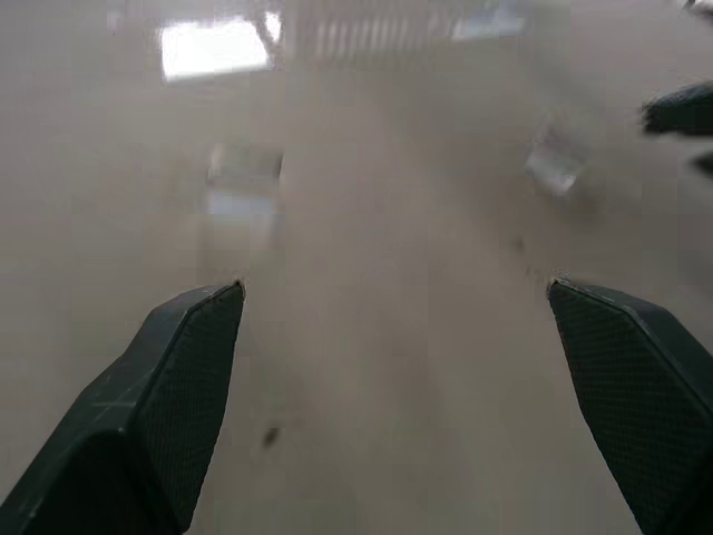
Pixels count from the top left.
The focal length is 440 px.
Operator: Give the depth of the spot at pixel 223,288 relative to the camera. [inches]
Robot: The depth is 3.6 inches.
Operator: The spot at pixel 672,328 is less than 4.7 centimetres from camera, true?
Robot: no
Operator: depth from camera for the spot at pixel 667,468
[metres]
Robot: 0.062 metres, roughly.
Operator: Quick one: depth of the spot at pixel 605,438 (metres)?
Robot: About 0.078 metres from the camera.
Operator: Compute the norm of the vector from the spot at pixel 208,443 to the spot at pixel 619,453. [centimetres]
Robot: Looks like 6.9 centimetres.
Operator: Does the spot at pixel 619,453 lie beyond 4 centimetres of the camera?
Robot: yes
